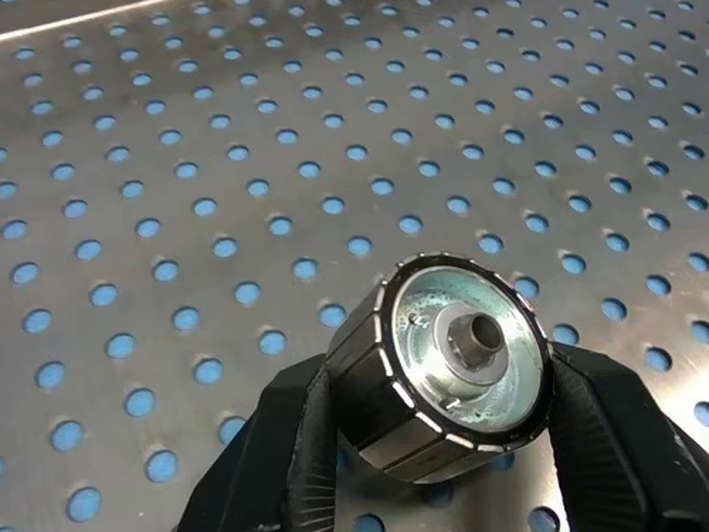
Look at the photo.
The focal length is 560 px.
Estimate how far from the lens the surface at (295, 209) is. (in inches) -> 6.1 inches
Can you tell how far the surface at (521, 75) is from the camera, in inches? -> 7.6 inches
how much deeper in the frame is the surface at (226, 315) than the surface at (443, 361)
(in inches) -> 1.5 inches
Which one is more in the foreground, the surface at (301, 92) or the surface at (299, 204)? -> the surface at (299, 204)
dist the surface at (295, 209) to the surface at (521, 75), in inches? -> 3.8 inches
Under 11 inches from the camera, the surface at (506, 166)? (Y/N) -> Y
